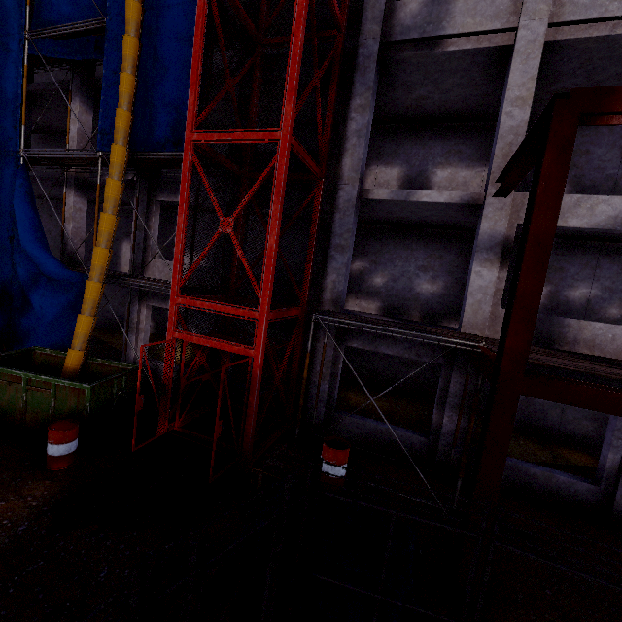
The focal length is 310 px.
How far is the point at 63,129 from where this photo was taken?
1825 cm

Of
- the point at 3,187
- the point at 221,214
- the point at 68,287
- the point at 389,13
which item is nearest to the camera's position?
the point at 221,214

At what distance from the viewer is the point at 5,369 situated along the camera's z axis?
7656 mm

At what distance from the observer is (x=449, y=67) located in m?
9.05

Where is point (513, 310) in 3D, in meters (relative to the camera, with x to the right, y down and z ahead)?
(3.00, -0.01, 4.61)

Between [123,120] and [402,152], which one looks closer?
[123,120]

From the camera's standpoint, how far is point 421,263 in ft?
41.1

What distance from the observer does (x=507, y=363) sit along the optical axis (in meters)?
4.67

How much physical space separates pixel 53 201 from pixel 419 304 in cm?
2259

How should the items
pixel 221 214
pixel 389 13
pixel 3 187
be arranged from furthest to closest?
pixel 3 187 → pixel 389 13 → pixel 221 214

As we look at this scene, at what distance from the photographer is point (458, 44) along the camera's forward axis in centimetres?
834

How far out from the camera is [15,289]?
11852 millimetres

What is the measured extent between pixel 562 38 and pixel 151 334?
19400 mm

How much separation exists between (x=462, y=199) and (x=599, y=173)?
6194 mm

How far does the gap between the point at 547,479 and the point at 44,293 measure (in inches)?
654

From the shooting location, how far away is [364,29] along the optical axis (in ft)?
28.9

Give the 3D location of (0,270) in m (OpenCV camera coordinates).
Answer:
(-12.04, -1.56, 12.06)

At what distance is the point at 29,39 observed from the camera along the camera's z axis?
10969 millimetres

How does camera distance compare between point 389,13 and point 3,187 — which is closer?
point 389,13

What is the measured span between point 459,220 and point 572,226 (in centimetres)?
327

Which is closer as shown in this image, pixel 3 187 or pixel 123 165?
pixel 123 165

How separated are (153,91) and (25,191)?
6302 mm

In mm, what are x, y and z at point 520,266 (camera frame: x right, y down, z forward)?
(3272, -691, 4859)
